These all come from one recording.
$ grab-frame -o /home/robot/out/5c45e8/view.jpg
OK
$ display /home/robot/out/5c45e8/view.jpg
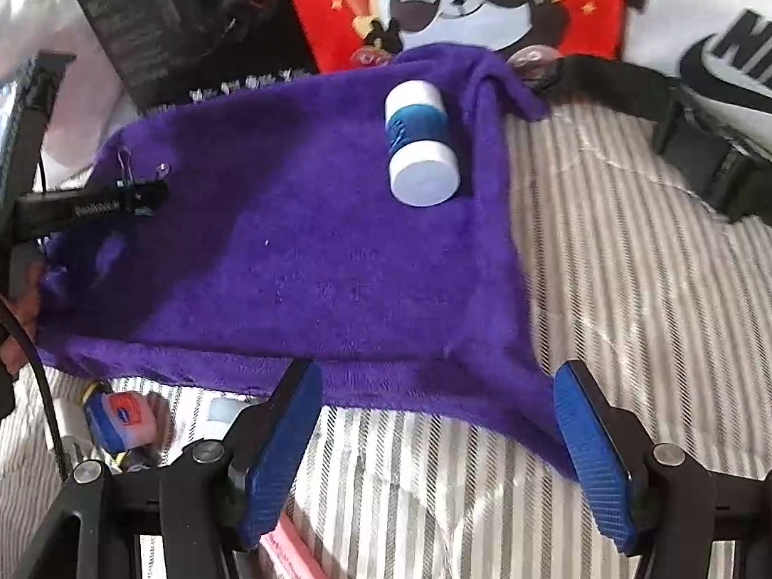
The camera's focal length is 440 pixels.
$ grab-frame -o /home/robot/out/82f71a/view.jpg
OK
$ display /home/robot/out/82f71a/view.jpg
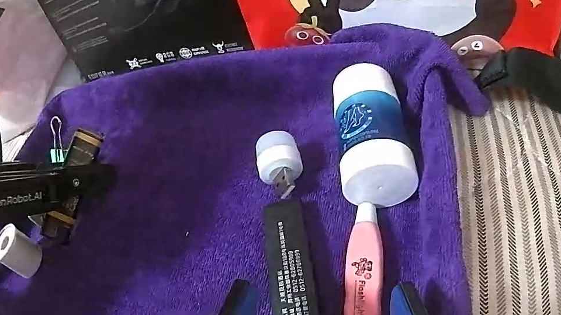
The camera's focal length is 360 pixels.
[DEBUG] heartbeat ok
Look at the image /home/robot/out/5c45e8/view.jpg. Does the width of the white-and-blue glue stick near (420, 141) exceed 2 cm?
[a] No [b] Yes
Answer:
[b]
